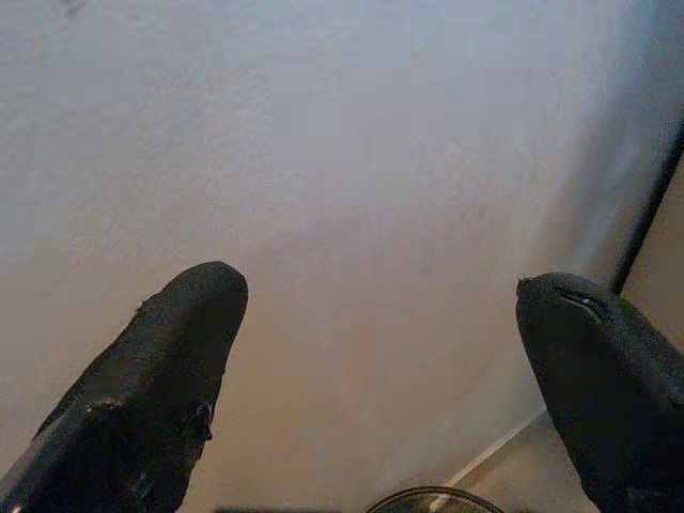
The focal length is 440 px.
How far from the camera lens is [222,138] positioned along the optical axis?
0.597ft

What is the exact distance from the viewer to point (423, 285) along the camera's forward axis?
1.083 ft

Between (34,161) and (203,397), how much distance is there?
0.420 ft

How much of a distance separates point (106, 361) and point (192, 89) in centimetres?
13.0

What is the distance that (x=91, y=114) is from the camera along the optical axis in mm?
154

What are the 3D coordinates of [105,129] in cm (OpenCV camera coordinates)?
(-8.8, -4.6, 15.9)

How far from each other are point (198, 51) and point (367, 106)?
0.266ft

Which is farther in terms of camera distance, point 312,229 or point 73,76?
point 312,229

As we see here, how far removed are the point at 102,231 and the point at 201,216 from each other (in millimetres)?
40

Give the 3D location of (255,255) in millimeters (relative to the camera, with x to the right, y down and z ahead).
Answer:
(-47, 0, 227)

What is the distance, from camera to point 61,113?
149 mm

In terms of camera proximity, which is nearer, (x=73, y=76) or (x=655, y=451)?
(x=655, y=451)

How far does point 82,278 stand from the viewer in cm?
18.6

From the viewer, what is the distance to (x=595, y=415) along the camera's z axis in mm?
72

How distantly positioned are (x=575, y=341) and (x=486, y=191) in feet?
0.794

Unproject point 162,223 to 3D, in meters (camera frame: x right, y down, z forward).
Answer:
(-0.080, -0.014, 0.190)

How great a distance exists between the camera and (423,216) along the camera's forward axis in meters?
0.284

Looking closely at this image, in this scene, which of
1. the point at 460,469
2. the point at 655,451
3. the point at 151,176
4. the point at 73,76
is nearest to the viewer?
the point at 655,451

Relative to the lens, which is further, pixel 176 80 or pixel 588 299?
pixel 176 80

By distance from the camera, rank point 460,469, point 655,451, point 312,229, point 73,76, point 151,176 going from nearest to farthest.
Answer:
point 655,451
point 73,76
point 151,176
point 312,229
point 460,469

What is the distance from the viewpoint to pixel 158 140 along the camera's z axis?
0.557 ft

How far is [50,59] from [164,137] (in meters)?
0.042

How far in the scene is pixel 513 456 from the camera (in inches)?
31.03
